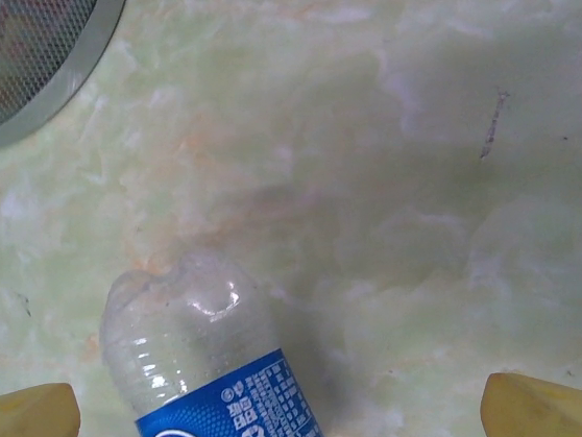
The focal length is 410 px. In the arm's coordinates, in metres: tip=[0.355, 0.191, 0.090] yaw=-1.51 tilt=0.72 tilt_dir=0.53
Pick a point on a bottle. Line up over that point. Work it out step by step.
Bottle: at (195, 359)
Going straight down, the gripper lands at: (349, 365)
Error right in the image ≈ -0.043 m
Error up in the image ≈ 0.006 m
Image right, in the arm's axes = (cos(yaw), sin(yaw)) = (cos(-1.51), sin(-1.51)) = (0.061, -0.998)
Image up, in the arm's axes = (-sin(yaw), cos(yaw)) = (0.998, 0.061)
Move = error right × image right + error up × image up = -0.043 × (0.061, -0.998) + 0.006 × (0.998, 0.061) = (0.003, 0.043) m
Target = tip + move = (0.355, 0.191) + (0.003, 0.043) = (0.358, 0.234) m
Distance to move = √(0.003² + 0.043²) = 0.043 m
Lined up before moving (within 0.02 m)? 0.043 ≥ 0.02, so no
